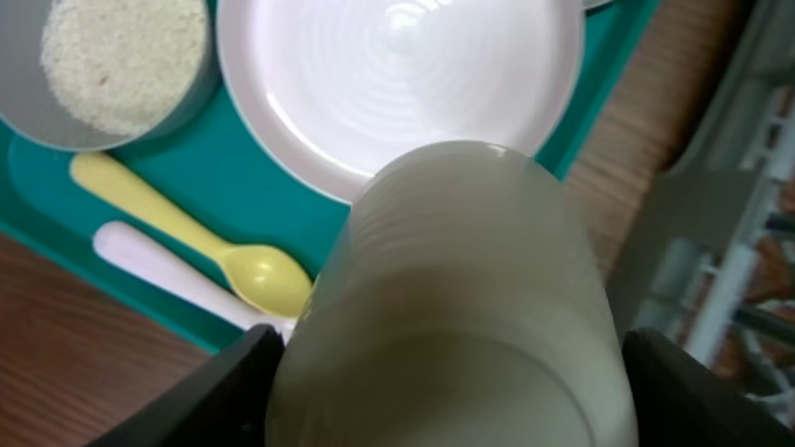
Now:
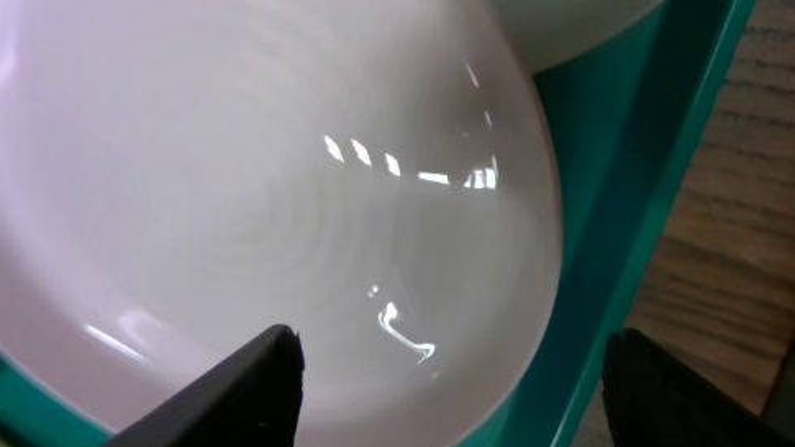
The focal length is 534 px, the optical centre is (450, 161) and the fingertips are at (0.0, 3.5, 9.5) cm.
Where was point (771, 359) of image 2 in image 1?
[644, 178]
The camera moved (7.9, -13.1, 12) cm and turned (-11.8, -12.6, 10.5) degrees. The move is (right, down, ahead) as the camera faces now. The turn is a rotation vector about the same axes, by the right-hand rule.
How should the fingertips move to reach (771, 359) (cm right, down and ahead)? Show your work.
In image 1: (644, 178)
Lens distortion: small
Corrected for the turn = (644, 178) rotated by (11.8, 12.6, -10.5) degrees = (786, 10)
Parallax in y = 10 - 359 = -349 px
Pixels from centre = 10 - 161 = -151 px
Depth = (focal length * move down - pixels from centre * move ahead) / parallax = (534 * (-13.1) - (-151) * 12) / (-349) = (-6995.4 - (-1812)) / (-349) = -5183.4 / (-349) = 14.9 cm
Right of the camera ~ 9.1 cm
Down from the camera ~ 5.6 cm
From the fingertips = (right, down, depth) - fingertips = (9.1, 5.6, 14.9) - (0.0, 3.5, 9.5) = (9.1, 2.1, 5.4) cm
Between the fingers? no
